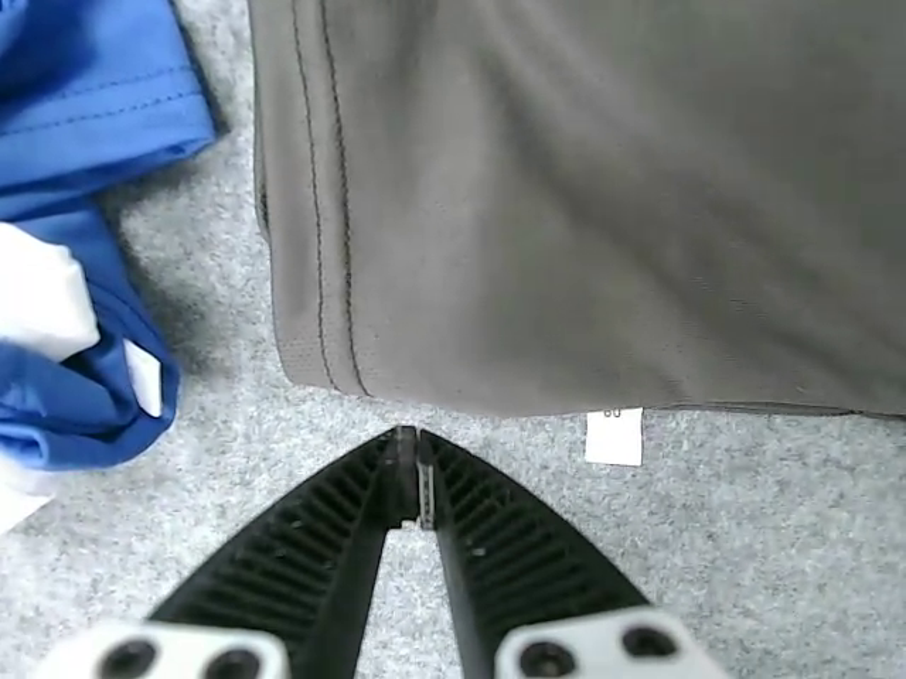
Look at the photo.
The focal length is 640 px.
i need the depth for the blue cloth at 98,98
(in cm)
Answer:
14.4 cm
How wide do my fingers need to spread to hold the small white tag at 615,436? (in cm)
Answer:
1.6 cm
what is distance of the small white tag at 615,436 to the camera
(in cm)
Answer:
18.2 cm
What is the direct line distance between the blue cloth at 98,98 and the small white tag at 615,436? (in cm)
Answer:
15.5 cm
